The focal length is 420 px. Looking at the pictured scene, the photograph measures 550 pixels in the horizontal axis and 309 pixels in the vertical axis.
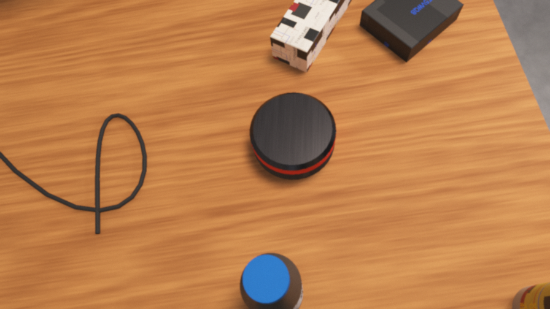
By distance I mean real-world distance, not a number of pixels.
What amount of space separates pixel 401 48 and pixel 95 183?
355 mm

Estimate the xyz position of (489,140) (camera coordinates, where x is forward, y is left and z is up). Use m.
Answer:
(0.429, -0.217, 0.015)

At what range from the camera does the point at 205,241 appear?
1.346 feet

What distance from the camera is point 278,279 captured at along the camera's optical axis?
10.67 inches

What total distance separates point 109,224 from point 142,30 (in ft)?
0.783

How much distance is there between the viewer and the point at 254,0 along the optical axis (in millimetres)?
520

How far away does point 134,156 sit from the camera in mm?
451

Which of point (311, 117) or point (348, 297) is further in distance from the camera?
point (311, 117)

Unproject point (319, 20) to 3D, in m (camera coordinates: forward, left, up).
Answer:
(0.453, -0.048, 0.143)

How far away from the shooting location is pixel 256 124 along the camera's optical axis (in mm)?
416

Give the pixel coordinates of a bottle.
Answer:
(271,283)

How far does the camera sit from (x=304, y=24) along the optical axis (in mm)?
453

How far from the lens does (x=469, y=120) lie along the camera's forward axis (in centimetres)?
43.9

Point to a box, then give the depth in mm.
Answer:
(409, 22), 459 mm

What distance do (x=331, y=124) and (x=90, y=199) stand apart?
0.257 meters

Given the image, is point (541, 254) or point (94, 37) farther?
point (94, 37)

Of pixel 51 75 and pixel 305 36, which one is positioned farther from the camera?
pixel 51 75

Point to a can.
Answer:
[293,135]

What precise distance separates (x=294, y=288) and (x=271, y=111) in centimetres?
18.6

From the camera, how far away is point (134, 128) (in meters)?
0.458
